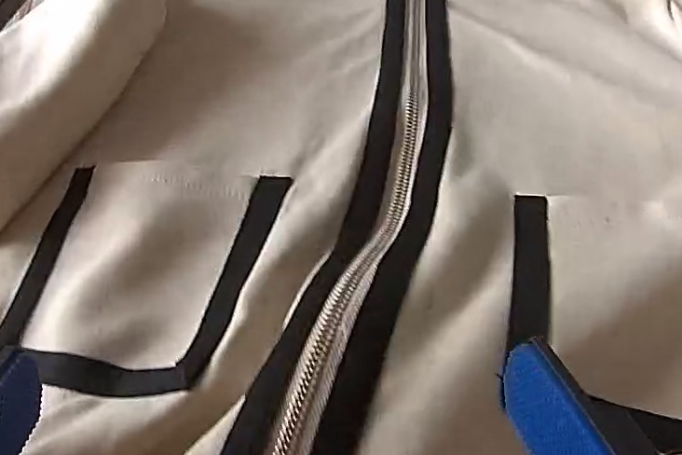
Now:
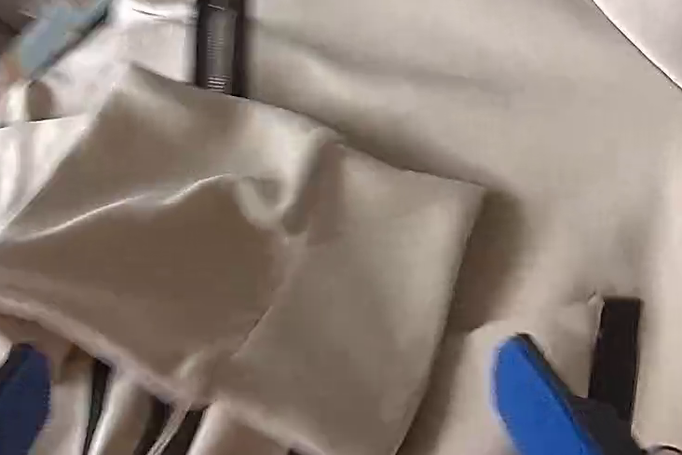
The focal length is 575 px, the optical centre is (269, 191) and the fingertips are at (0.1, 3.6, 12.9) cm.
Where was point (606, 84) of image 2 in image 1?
out of view
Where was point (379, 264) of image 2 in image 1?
[577, 151]
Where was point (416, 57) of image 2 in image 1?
[587, 62]
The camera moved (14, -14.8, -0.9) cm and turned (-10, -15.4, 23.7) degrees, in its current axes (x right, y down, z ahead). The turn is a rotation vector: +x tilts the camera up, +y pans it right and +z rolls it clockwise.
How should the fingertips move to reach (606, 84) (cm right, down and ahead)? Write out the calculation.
Same point in image 1: out of view, so can't triangulate
Depth by eye ~ 16.3 cm
Right of the camera ~ 11.1 cm
Down from the camera ~ -3.5 cm
Offset = (right, down, depth) - fingertips = (11.1, -3.5, 16.3) - (0.1, 3.6, 12.9) = (11.0, -7.1, 3.4) cm
Between the fingers? no
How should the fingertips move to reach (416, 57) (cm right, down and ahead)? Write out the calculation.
Same point in image 1: (587, 62)
Lens distortion: too large to triangulate
Depth by eye ~ 21.7 cm
Right of the camera ~ 5.8 cm
Down from the camera ~ -5.3 cm
Offset = (right, down, depth) - fingertips = (5.8, -5.3, 21.7) - (0.1, 3.6, 12.9) = (5.7, -8.9, 8.8) cm
Between the fingers? no
